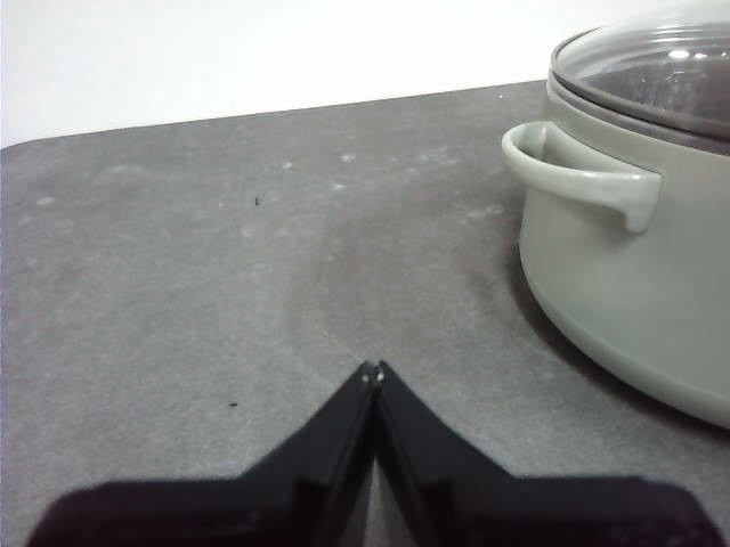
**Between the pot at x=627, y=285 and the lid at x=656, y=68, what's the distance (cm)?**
18.2

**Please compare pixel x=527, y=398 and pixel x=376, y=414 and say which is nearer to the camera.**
pixel x=376, y=414

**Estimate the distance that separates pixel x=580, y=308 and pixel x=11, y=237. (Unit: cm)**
46.1

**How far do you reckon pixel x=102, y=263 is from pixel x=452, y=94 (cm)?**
50.3

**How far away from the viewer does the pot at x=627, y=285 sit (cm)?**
21.5

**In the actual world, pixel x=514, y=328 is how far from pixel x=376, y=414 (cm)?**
21.3

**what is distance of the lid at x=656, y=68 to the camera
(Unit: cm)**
32.0

